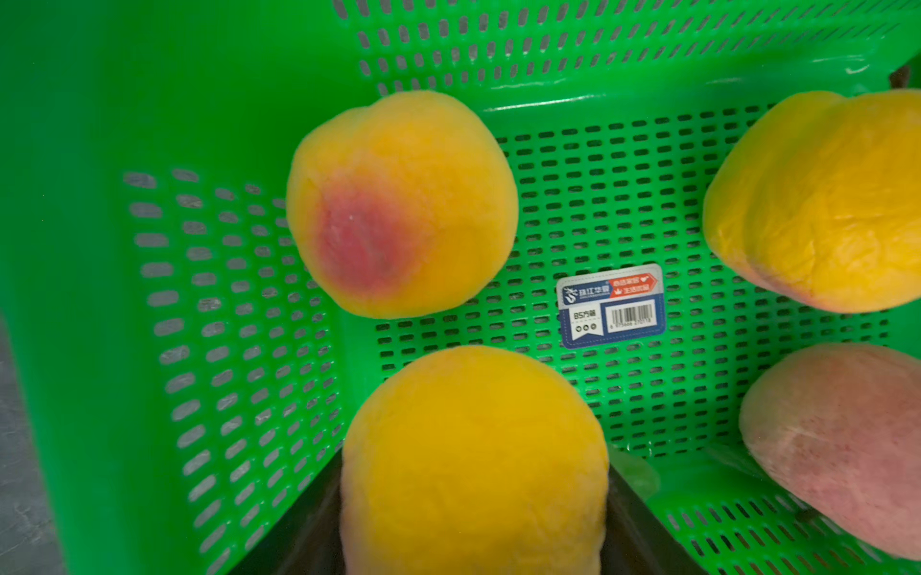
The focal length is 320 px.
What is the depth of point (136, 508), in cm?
7.5
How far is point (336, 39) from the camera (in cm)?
10.8
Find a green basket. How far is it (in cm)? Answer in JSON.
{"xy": [199, 374], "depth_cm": 9.2}
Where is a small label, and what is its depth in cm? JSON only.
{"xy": [612, 304], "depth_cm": 16.5}
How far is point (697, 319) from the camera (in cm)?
16.8
